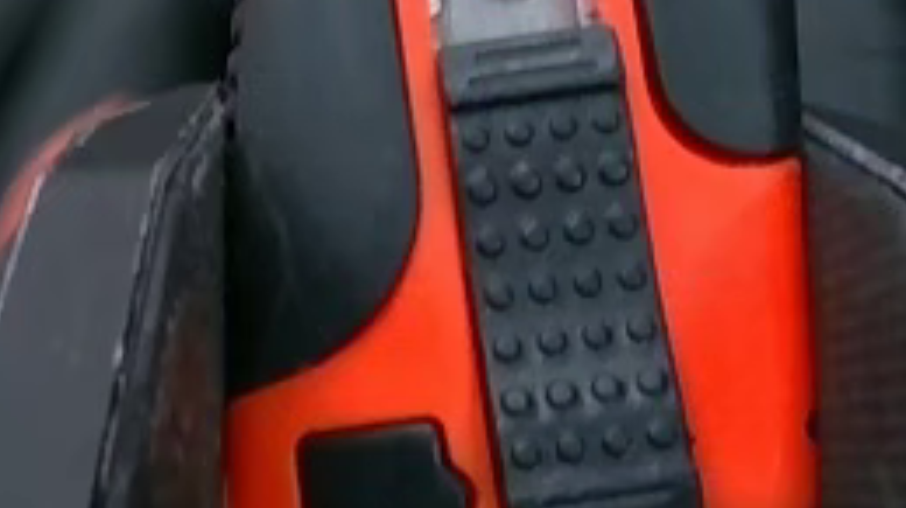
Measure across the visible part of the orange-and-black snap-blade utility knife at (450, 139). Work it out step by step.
Real size ~ 3.5 cm
Opposite edges: (239, 146), (795, 128)
Size in the image = sqrt((795 - 239)**2 + (146 - 128)**2) = 556 px
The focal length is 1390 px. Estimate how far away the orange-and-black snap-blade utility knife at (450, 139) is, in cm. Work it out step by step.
Depth = focal length * real size / size in the image = 1390 * 3.5 / 556 = 8.8 cm
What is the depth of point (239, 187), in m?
0.087
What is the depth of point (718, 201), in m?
0.087
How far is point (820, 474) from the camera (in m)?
0.085
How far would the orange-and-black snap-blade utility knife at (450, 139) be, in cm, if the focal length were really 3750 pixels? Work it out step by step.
Depth = focal length * real size / size in the image = 3750 * 3.5 / 556 = 23.6 cm
